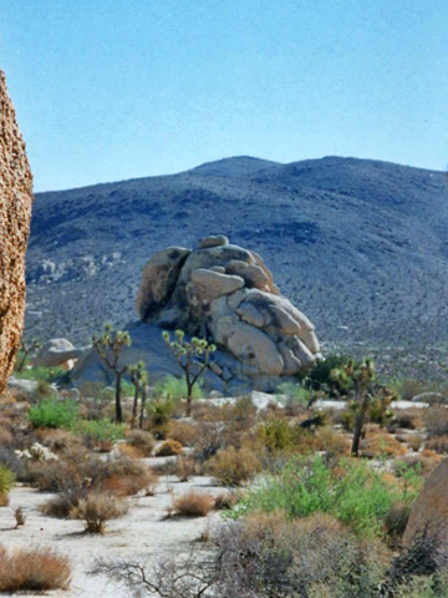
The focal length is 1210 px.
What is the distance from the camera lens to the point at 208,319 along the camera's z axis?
48.3m

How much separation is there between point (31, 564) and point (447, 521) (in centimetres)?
508

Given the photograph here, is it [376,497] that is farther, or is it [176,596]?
[376,497]

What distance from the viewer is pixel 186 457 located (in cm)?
2593

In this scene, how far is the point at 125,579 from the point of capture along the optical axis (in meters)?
12.6

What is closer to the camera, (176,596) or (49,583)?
(176,596)

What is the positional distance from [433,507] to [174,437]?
60.9 ft

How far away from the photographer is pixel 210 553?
1471cm

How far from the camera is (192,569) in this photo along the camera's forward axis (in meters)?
12.7

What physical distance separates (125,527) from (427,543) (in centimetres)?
866

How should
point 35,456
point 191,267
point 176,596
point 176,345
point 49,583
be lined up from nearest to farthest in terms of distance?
point 176,596 → point 49,583 → point 35,456 → point 176,345 → point 191,267

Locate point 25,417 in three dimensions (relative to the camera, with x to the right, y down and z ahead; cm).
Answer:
(-553, 331, 3333)

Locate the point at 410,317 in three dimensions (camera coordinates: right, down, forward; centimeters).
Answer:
(1203, 121, 7903)

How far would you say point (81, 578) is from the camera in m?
14.6

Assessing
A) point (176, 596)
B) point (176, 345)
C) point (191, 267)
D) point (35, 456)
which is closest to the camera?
point (176, 596)

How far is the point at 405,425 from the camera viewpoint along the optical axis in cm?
3621

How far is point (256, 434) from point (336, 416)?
30.9 ft

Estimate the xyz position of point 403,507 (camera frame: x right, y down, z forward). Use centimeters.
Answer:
(218, 253, 1461)

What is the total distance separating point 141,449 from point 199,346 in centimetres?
1287

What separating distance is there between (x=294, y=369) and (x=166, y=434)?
1397cm

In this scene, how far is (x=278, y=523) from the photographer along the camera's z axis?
1225cm

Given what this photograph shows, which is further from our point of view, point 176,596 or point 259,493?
point 259,493

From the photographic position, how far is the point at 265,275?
50.6 m
